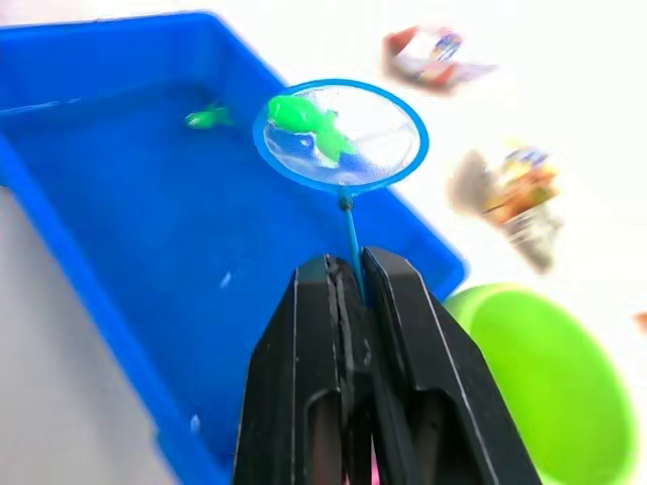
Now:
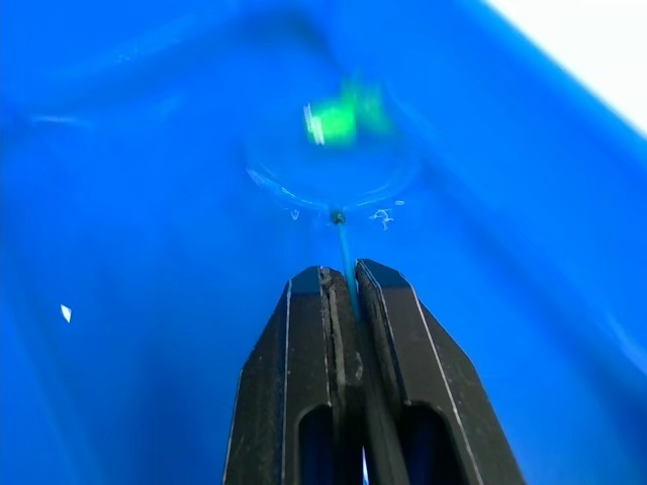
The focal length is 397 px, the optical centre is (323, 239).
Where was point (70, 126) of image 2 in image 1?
[82, 140]
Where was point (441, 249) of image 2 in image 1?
[283, 216]
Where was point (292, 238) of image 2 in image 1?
[210, 204]
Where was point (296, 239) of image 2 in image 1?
[212, 205]
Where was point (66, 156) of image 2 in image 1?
[80, 154]
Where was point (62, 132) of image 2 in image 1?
[77, 142]
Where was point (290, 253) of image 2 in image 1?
[209, 210]
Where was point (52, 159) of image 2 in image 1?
[73, 154]
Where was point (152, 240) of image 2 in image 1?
[134, 200]
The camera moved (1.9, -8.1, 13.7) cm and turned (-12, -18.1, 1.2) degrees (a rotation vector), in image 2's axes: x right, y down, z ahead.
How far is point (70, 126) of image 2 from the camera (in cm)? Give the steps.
Match in image 1: (82, 140)
Lens distortion: small
With the camera's turn undone = (82, 140) rotated by (12, 18.1, -1.2) degrees = (217, 68)
Parallax in x = 217 - 70 = 147 px
Pixels from centre = 217 - 323 = -106 px
Depth = (focal length * move right - pixels from centre * move ahead) / parallax = (397 * 1.9 - (-106) * 13.7) / 147 = (754.3 - (-1452.2)) / 147 = 2206.5 / 147 = 15.0 cm
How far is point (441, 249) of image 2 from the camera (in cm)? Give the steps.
Match in image 1: (283, 216)
Lens distortion: small
With the camera's turn undone = (283, 216) rotated by (12, 18.1, -1.2) degrees = (410, 128)
Parallax in y = 128 - 249 = -121 px
Pixels from centre = 128 - 239 = -111 px
Depth = (focal length * move down - pixels from centre * move ahead) / parallax = (397 * (-8.1) - (-111) * 13.7) / (-121) = (-3215.7 - (-1520.7)) / (-121) = -1695 / (-121) = 14.0 cm
